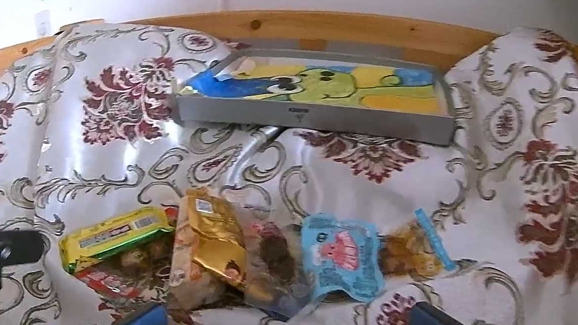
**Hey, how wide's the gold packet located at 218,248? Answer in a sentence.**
Edge to edge, the gold packet located at 218,248 spans 0.038 m.

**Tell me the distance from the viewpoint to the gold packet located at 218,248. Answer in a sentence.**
The distance from the camera to the gold packet located at 218,248 is 0.267 m.

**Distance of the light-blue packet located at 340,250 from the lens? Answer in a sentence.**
From the viewpoint of this photo, the light-blue packet located at 340,250 is 0.290 m away.

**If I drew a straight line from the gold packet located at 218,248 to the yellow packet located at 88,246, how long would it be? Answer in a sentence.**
As the crow flies, the gold packet located at 218,248 to the yellow packet located at 88,246 is 0.133 m.

